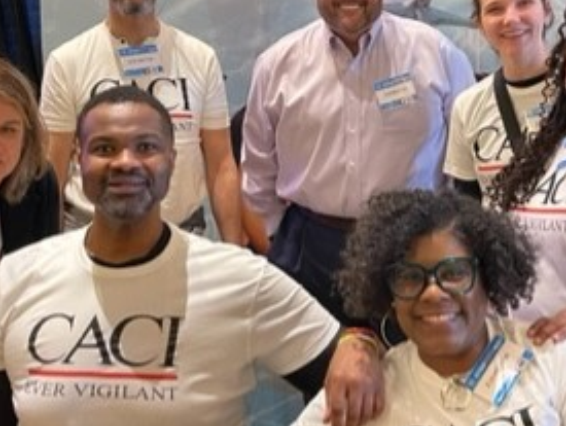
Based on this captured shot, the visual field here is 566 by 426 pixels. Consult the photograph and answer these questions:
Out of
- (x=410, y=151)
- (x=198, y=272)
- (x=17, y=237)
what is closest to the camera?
(x=198, y=272)

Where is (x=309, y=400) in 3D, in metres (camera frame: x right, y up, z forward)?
(0.05, -0.33, 1.76)

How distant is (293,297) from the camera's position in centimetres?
178

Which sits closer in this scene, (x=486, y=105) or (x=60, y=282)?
(x=60, y=282)

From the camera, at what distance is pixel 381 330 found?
1.68 m

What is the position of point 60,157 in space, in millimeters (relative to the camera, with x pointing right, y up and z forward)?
(-619, 157, 2778)

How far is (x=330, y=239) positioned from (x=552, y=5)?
0.94 meters

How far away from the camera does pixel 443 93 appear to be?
266cm

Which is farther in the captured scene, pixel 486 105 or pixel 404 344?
pixel 486 105

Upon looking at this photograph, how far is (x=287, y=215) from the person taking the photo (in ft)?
9.38

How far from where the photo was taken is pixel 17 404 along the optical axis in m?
1.72

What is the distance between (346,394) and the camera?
151 cm

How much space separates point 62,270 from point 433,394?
692mm

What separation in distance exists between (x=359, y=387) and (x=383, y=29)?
1.39 m

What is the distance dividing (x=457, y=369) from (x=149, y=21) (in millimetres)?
1624

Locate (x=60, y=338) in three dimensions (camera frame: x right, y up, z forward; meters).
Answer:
(-0.38, -0.21, 1.70)

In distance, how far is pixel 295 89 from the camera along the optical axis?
9.01 feet

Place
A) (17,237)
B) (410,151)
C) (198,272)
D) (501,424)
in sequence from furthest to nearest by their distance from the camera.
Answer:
(410,151) > (17,237) > (198,272) > (501,424)

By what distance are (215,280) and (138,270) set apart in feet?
0.43

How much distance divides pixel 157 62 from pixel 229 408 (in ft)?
4.22

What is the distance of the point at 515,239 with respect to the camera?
5.04ft

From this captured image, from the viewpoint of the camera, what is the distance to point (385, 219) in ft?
5.00

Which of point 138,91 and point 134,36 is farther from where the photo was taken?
point 134,36
